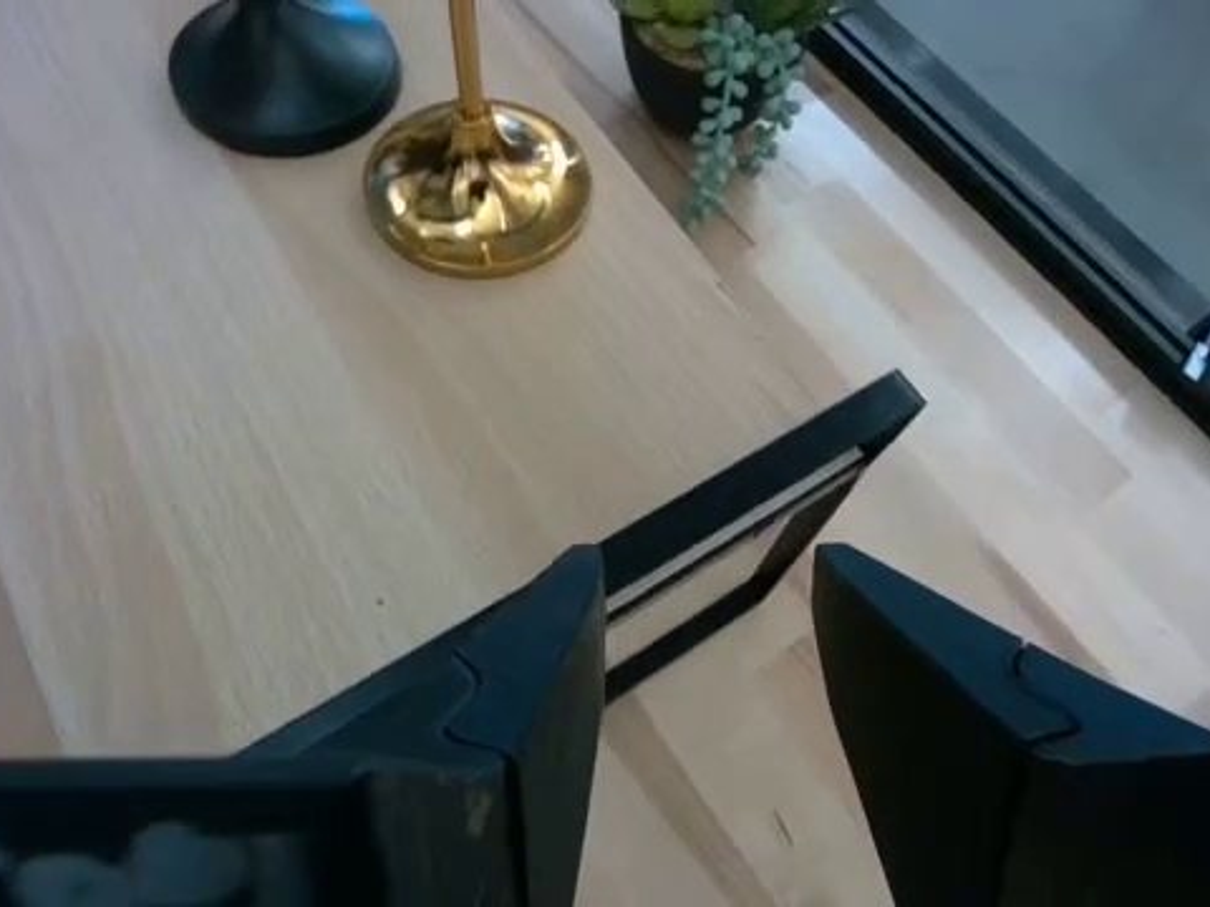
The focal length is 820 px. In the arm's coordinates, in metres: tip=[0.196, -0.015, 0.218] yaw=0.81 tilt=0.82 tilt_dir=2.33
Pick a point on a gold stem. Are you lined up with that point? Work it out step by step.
Gold stem: at (470, 61)
Where the gripper would land if it went straight down: (645, 760)
Error right in the picture: about -0.054 m
Error up in the picture: about 0.147 m
Picture right, in the arm's axes = (cos(yaw), sin(yaw)) = (cos(0.81), sin(0.81)) = (0.689, 0.724)
Picture up, in the arm's axes = (-sin(yaw), cos(yaw)) = (-0.724, 0.689)
Move = error right * picture right + error up * picture up = -0.054 * (0.689, 0.724) + 0.147 * (-0.724, 0.689) = (-0.144, 0.062) m
Target = tip + move = (0.196, -0.015) + (-0.144, 0.062) = (0.052, 0.047) m
Distance to move = sqrt((-0.144)^2 + 0.062^2) = 0.157 m
Lined up (within 0.02 m)? 0.157 >= 0.02, so no
